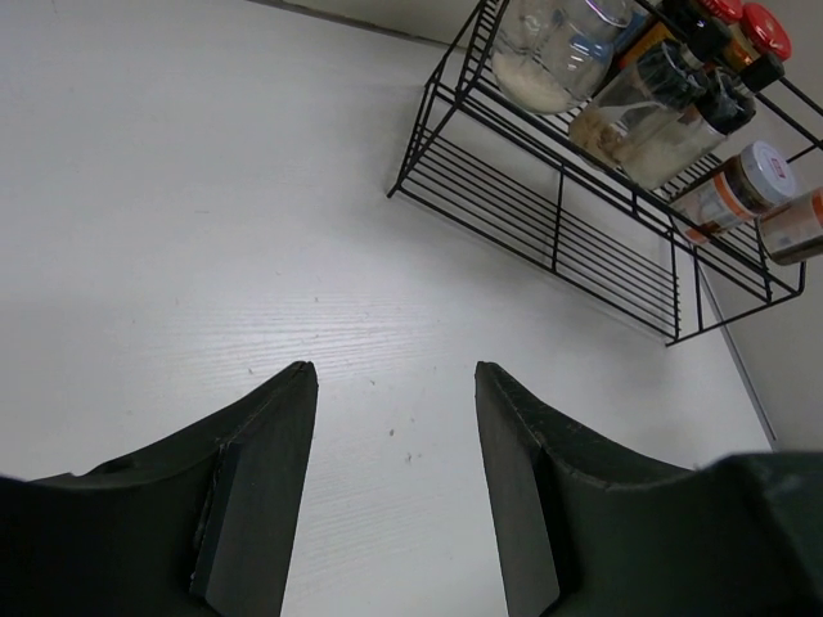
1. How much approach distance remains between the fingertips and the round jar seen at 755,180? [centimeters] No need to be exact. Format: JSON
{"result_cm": 29}
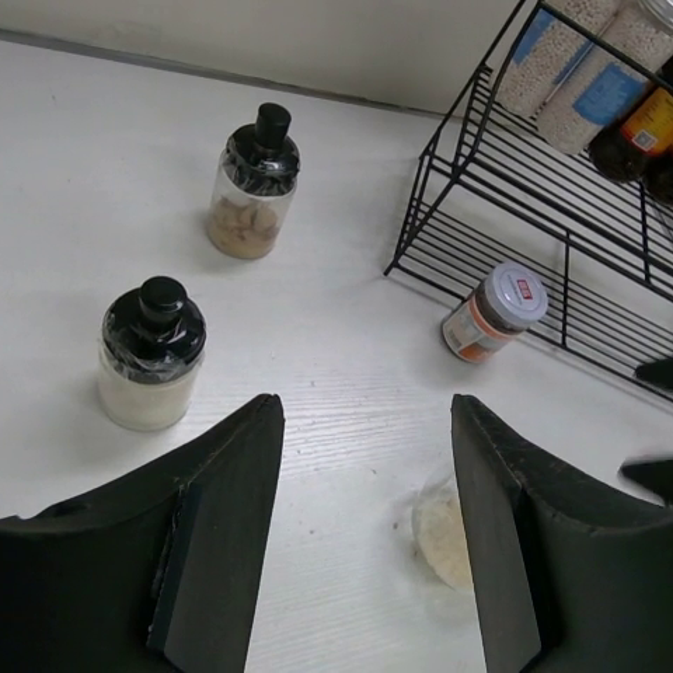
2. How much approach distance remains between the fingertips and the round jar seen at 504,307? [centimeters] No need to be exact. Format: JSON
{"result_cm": 25}
